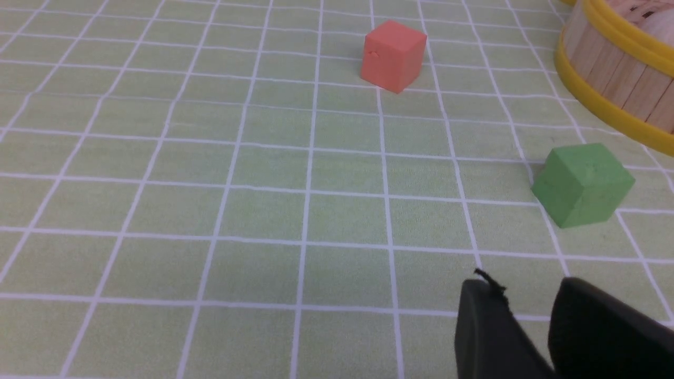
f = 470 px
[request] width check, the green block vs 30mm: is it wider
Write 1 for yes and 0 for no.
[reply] 1
